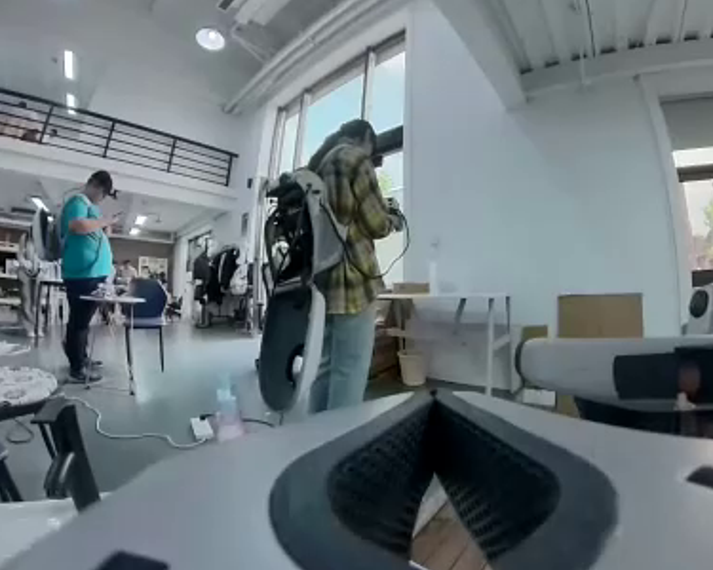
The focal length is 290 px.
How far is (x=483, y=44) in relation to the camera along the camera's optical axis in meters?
1.278

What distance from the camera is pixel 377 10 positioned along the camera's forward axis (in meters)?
2.932

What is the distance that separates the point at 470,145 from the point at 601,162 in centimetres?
111.3

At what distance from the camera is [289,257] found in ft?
3.598

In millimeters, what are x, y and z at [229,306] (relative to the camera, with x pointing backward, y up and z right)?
(-5160, -414, -2282)

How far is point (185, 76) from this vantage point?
4.496 meters

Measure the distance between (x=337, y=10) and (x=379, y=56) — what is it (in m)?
0.900

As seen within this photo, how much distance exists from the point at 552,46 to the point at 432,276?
2006 mm

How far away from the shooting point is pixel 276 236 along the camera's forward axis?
1.183 m

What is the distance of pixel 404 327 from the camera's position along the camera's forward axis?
2476 mm

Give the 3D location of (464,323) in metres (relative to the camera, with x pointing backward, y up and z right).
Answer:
(-2.099, -0.317, 0.822)

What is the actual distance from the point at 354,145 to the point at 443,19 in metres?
2.742

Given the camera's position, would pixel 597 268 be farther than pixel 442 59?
No

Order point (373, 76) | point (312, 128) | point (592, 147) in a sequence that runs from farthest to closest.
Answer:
point (312, 128), point (373, 76), point (592, 147)

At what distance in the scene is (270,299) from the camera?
3.695 ft

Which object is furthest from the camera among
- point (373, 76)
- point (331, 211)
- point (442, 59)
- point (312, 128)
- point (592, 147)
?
point (312, 128)

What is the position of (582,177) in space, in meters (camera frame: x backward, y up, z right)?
(-1.546, 0.759, 1.603)

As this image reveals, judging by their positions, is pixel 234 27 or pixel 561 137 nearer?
pixel 561 137

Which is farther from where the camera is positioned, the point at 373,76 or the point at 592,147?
the point at 373,76

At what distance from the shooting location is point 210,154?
5.243m

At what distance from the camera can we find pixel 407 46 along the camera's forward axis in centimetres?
264.6

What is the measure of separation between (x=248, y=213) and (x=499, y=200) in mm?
4275

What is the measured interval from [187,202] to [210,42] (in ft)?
9.142
